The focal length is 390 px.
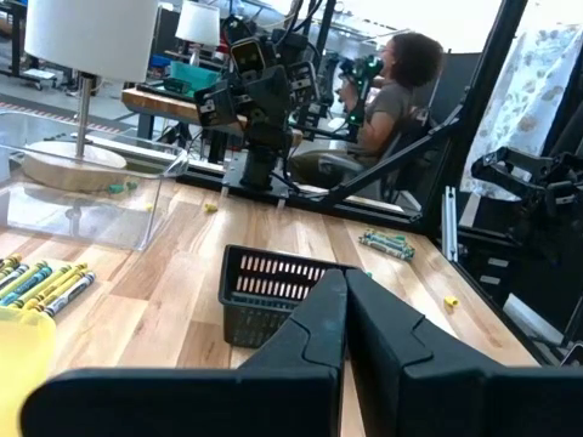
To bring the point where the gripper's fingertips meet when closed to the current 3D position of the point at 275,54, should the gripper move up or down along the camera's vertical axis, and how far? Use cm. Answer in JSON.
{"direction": "up", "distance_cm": 26.7}

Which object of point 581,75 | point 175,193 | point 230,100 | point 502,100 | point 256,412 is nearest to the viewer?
point 256,412

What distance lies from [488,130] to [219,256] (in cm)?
280.8

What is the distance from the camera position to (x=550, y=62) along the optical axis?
2370mm

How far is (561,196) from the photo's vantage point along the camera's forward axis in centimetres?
72.9

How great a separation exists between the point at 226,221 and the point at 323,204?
0.223 meters

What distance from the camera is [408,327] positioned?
7.0 cm

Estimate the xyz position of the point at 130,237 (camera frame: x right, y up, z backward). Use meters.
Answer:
(-0.189, -0.022, -0.473)

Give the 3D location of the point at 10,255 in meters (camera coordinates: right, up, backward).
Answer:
(-0.282, -0.037, -0.406)

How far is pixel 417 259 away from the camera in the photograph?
0.674m

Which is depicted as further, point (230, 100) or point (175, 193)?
point (175, 193)

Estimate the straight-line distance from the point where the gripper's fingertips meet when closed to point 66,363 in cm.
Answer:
27.9

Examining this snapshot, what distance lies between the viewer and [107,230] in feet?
1.531

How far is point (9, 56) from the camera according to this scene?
4.393 meters

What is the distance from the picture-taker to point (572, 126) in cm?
213.1

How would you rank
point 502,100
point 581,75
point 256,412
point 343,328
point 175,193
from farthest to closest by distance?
point 502,100, point 581,75, point 175,193, point 343,328, point 256,412

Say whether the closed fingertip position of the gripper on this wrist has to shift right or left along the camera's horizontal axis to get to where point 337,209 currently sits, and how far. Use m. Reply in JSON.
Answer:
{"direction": "right", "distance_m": 0.075}

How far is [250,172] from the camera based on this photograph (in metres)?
0.744

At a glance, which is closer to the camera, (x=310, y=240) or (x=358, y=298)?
(x=358, y=298)

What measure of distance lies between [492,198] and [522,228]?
2.164m

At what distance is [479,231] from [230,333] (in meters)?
0.691

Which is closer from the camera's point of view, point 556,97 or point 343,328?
point 343,328

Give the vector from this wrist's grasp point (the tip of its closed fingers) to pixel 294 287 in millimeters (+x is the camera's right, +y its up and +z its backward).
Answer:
(-12, -58, -336)

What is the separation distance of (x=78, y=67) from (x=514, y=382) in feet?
2.045

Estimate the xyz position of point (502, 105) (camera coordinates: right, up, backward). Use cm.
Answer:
(148.8, 80.2, -269.7)

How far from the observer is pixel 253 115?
0.654 m

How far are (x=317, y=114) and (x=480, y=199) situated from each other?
149.1 cm
